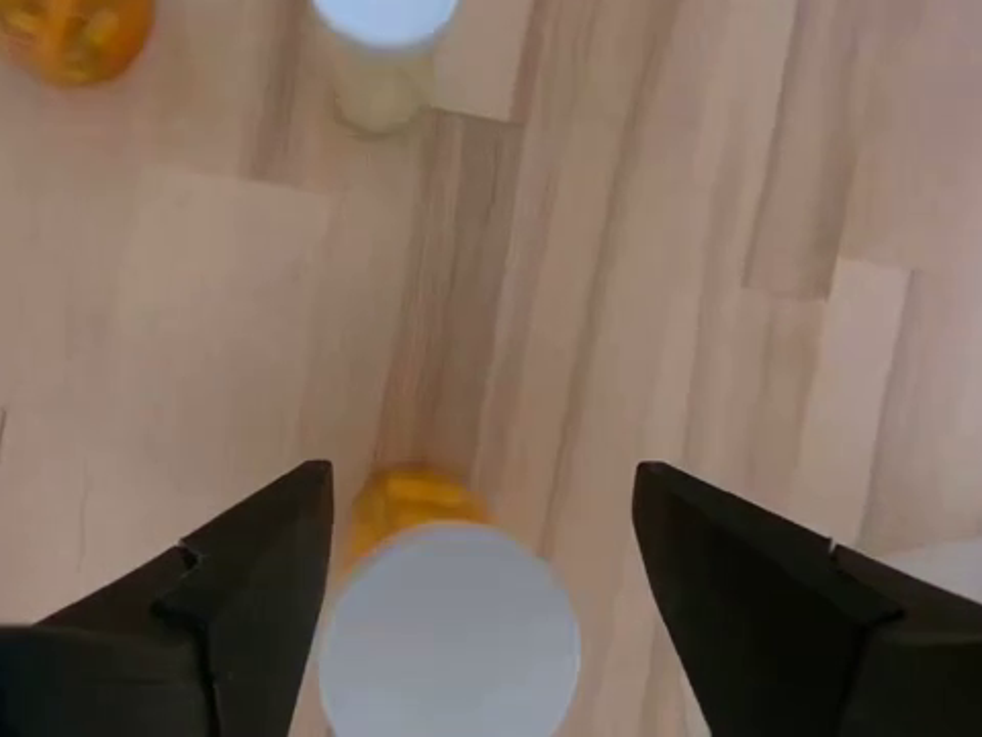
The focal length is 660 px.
Suppose the image is rotated so its right edge becomes the top edge. Would the bottle seen at (x=76, y=39) be above or below the white cap seen at (x=449, y=652)?
Answer: below
Along the image's horizontal, which way should someone push the white cap seen at (x=449, y=652) to move it toward the bottle seen at (x=76, y=39), left or right?
Answer: left
